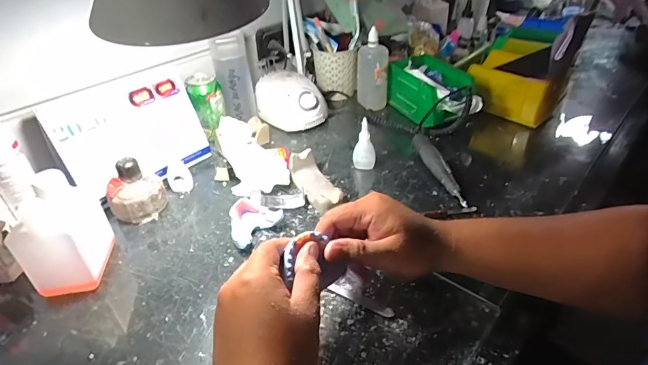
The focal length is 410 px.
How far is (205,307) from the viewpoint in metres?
0.458

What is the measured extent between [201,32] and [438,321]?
36.4 centimetres

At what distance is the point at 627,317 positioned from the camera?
41.9cm

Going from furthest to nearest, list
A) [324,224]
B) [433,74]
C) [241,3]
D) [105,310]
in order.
[433,74] > [105,310] > [324,224] > [241,3]

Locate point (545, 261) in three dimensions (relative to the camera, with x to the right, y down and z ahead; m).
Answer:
(0.229, 0.081, 0.419)

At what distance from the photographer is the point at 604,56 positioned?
0.984 metres

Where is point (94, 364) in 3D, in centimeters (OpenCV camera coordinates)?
(-23.1, 18.3, 40.9)

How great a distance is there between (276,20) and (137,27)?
530 mm

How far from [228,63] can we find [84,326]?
475 millimetres

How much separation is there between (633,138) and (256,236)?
665 millimetres

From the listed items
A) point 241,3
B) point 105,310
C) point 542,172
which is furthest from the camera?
point 542,172

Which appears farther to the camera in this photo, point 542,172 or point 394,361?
point 542,172

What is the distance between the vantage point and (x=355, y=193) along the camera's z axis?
2.032 ft

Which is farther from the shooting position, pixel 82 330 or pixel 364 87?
pixel 364 87

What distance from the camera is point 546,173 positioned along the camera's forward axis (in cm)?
62.7

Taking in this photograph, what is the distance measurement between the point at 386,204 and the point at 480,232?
0.109m

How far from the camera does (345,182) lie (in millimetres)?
638

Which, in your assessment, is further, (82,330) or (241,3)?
(82,330)

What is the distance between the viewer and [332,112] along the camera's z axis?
870 mm

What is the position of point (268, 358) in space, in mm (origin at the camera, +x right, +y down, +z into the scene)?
(-40, 128, 295)

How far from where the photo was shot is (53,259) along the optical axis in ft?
1.480

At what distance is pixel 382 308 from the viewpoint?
444 mm

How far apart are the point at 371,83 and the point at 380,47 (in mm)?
72
